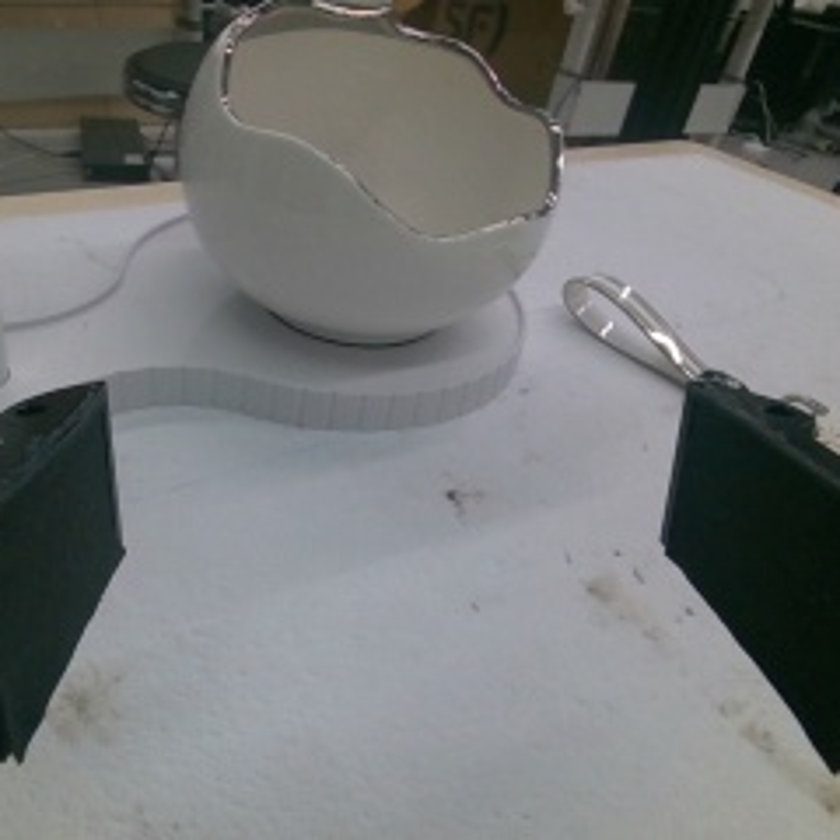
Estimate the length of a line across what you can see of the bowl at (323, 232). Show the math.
Physical span ≈ 12.6 cm
Opposite edges: (188, 104), (532, 252)
Span in pixels = √((532 − 188)² + (252 − 104)²) = 374 px
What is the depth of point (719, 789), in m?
0.173
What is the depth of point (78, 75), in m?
1.745
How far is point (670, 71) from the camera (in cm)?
130.6
